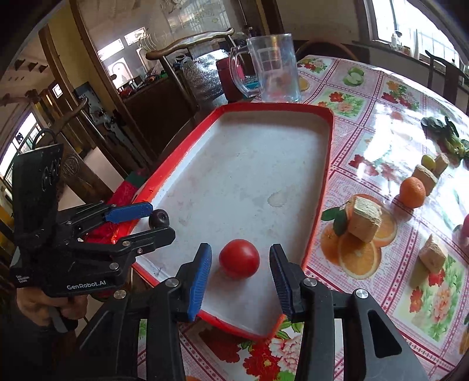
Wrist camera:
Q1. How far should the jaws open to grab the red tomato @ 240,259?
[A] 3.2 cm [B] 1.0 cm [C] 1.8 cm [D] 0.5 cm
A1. A

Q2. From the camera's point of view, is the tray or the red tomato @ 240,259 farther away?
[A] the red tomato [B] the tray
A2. B

